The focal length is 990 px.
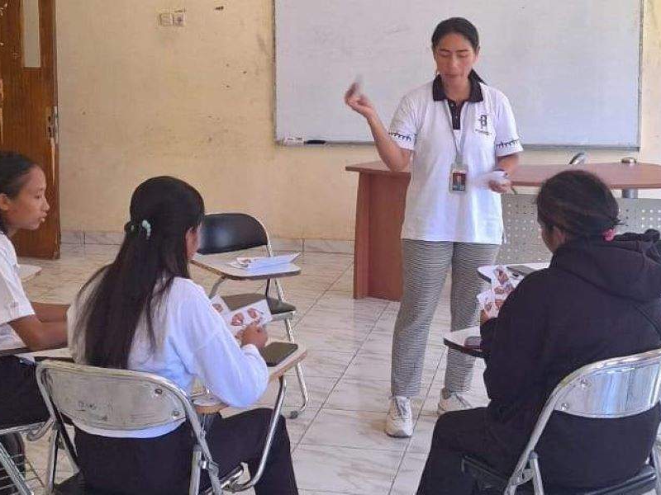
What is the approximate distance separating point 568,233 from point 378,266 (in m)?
3.59

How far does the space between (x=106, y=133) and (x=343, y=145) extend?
1844 mm

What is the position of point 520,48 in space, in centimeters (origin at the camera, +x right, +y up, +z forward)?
(130, 137, 679)

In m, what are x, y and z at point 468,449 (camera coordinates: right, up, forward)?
(0.33, -0.49, 2.38)

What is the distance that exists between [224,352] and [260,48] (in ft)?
17.8

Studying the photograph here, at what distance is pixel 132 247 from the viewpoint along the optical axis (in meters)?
2.15

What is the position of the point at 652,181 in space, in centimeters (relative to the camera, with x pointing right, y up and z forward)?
(159, 33, 490)

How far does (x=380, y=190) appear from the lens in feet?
19.2

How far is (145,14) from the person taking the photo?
24.1ft

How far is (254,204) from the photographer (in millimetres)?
7508

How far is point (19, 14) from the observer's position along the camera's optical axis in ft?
22.1

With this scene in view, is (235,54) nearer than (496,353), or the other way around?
(496,353)

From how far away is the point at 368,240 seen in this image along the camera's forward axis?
5.88 metres

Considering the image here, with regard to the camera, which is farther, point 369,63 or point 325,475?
point 369,63

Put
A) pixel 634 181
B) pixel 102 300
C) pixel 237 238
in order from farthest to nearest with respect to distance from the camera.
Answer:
pixel 634 181 > pixel 237 238 > pixel 102 300

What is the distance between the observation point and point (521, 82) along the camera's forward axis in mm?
6833

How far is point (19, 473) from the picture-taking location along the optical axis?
2.62m

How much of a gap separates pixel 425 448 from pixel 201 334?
1.59 meters

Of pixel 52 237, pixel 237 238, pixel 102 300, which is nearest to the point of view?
pixel 102 300

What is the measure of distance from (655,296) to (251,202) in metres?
5.48

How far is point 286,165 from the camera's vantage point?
7400 mm

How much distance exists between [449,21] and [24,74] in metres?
4.27

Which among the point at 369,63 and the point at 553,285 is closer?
the point at 553,285
